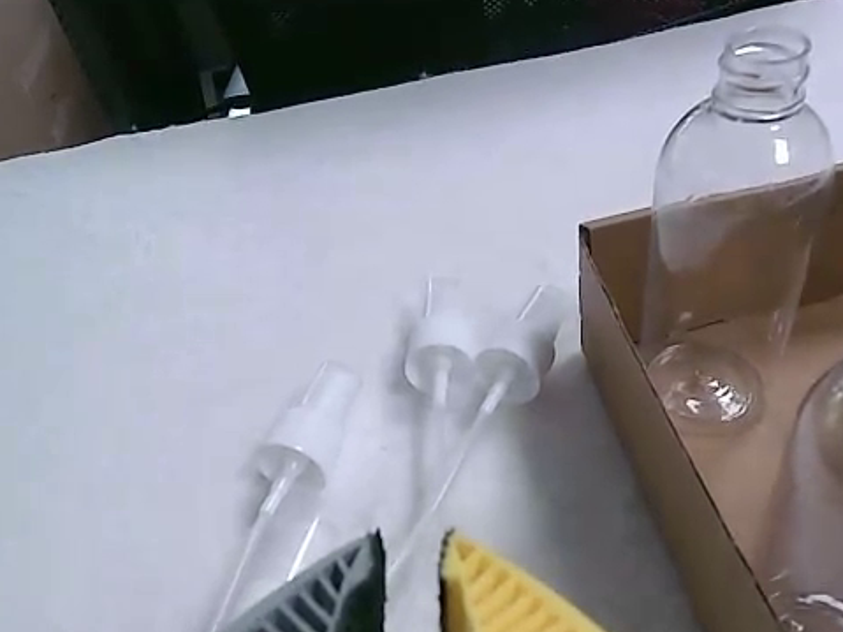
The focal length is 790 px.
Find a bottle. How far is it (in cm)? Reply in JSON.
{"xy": [747, 164], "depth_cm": 18.8}
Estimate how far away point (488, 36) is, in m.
0.59
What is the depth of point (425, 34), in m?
0.60
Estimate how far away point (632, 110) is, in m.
0.40
